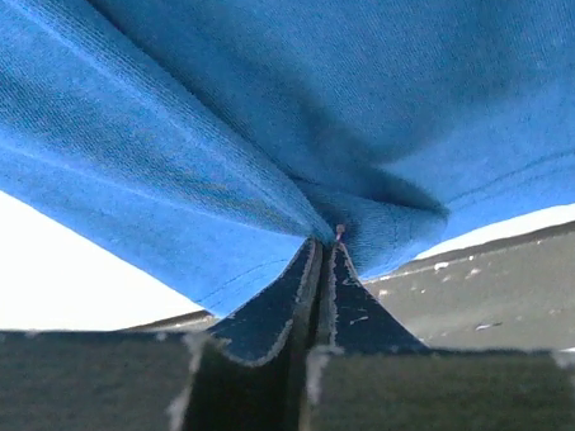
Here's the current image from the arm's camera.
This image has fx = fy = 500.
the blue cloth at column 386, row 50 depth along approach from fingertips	3.1 cm
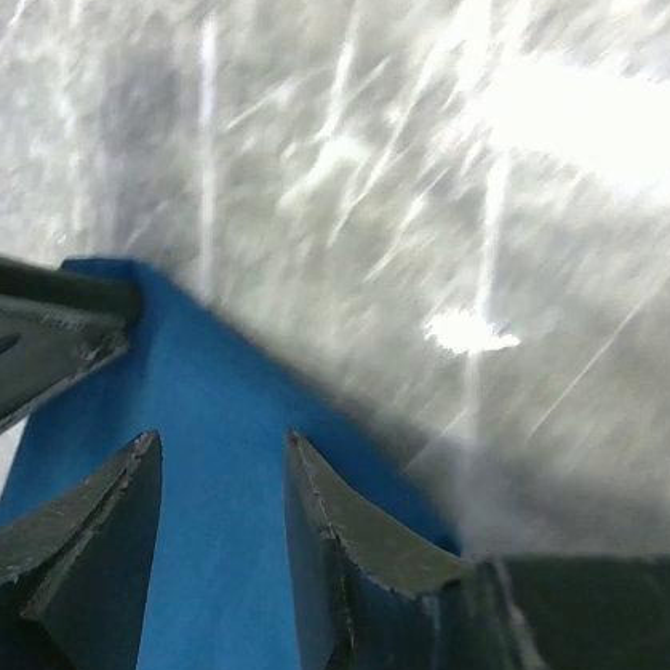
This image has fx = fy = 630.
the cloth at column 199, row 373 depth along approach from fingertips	5.0 cm
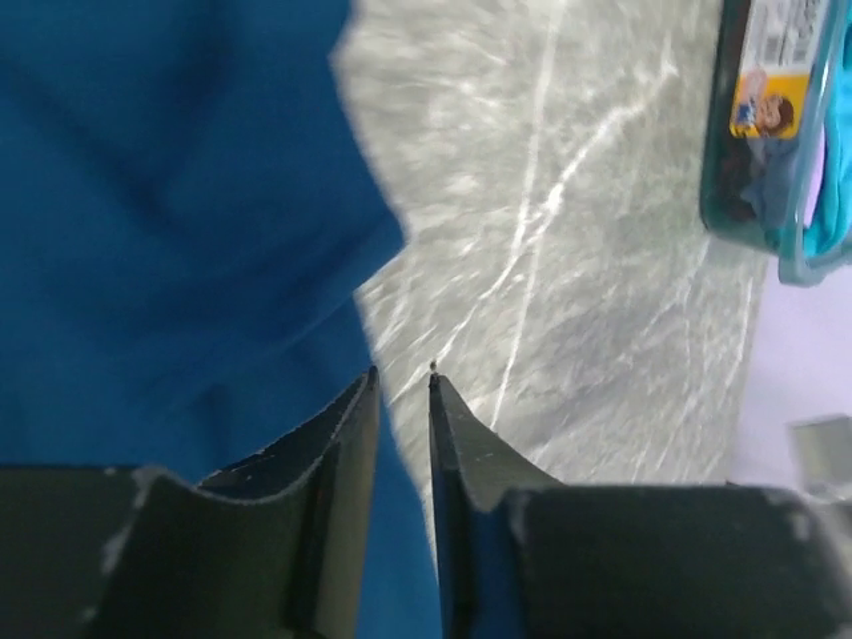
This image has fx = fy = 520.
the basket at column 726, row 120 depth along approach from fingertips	29.4 cm
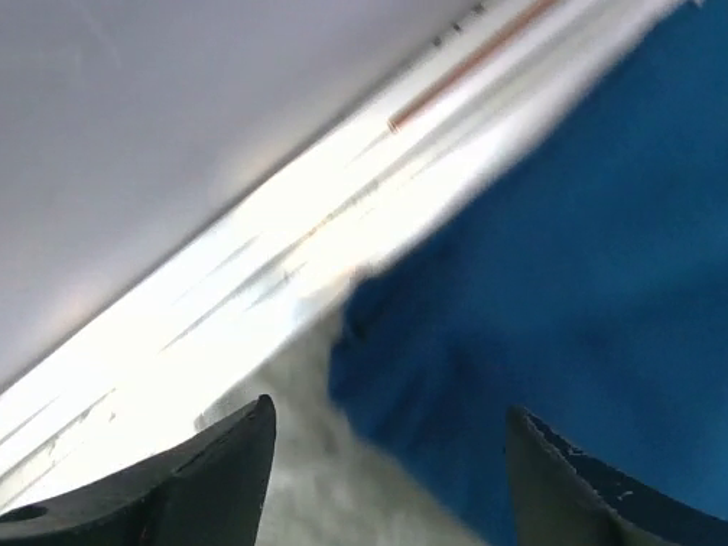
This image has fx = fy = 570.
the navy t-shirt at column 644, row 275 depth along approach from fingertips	7.5 cm
